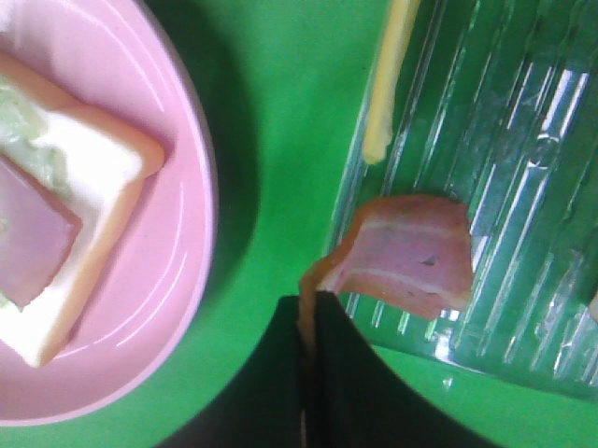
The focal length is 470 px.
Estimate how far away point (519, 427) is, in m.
0.206
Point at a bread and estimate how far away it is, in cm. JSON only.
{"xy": [108, 156], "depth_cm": 16.6}
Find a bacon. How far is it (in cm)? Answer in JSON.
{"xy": [404, 254], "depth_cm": 17.7}
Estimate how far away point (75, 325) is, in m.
0.208
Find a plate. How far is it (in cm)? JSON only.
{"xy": [105, 50], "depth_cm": 17.6}
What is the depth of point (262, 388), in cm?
7.6
